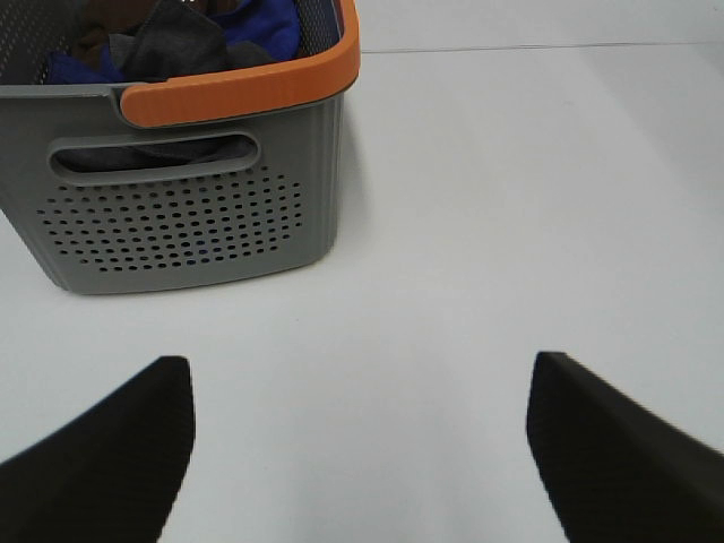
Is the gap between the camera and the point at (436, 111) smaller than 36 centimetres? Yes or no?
No
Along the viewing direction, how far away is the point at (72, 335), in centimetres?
41.4 centimetres
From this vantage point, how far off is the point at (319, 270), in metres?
0.464 metres
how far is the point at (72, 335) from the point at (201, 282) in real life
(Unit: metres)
0.098 metres
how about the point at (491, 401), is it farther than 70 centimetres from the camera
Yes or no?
No
